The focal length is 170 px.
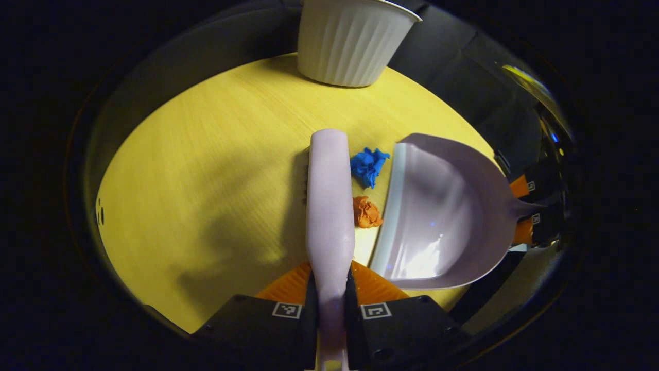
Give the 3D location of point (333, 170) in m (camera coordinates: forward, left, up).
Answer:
(0.129, -0.003, 0.017)

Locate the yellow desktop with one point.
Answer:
[206, 170]

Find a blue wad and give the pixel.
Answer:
(368,166)

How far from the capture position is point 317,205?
118mm

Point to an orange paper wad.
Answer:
(366, 212)

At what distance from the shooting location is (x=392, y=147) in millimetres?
213

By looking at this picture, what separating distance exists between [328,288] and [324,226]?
0.164ft

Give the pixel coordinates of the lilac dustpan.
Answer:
[443, 212]

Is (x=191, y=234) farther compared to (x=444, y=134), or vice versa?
(x=444, y=134)

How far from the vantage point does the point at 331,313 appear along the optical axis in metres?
0.084

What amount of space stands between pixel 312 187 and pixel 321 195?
1.0cm

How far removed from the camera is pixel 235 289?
121 mm

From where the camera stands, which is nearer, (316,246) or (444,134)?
(316,246)

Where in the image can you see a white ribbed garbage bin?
[350,41]

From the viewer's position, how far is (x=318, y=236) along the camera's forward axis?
109 mm

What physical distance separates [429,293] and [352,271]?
14.3 cm

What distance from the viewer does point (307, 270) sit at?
0.375ft

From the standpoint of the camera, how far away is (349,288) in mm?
91

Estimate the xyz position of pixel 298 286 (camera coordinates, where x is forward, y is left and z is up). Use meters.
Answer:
(0.092, 0.021, -0.074)

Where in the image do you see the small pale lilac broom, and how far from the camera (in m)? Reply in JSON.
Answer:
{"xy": [329, 201], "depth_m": 0.119}

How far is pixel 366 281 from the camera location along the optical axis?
0.321 ft

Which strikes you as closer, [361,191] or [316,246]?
[316,246]
